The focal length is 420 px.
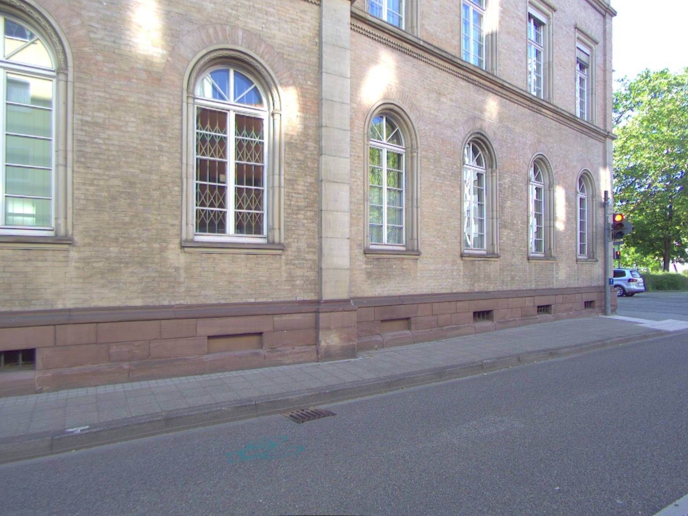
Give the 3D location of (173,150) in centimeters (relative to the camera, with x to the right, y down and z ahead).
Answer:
(-239, -145, 584)

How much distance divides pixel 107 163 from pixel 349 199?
397 cm

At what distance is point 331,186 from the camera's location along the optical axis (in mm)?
6971

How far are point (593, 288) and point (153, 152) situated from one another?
14.2 m

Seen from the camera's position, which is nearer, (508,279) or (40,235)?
(40,235)

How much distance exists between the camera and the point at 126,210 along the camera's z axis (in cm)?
546

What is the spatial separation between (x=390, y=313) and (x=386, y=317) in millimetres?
206

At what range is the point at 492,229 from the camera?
10755 millimetres

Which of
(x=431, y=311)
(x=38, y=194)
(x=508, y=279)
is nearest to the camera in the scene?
(x=38, y=194)

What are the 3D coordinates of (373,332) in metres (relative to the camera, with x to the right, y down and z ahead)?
(0.56, 1.34, 7.95)

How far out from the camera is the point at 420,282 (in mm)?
9004

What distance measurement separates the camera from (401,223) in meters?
8.91

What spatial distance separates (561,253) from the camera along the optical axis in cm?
1315

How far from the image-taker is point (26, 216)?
214 inches

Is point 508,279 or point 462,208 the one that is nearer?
point 462,208

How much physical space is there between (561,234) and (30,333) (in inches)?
525

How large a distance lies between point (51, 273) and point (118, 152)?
5.58 feet

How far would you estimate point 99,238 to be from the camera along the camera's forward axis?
5.30 m

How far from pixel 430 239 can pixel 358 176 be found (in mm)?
2314

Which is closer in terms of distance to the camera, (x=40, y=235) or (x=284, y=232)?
(x=40, y=235)

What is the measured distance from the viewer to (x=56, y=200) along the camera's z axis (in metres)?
5.07

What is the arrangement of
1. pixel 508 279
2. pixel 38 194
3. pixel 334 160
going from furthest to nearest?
pixel 508 279
pixel 334 160
pixel 38 194

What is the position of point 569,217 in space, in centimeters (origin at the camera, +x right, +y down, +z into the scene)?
(698, -121, 1355)
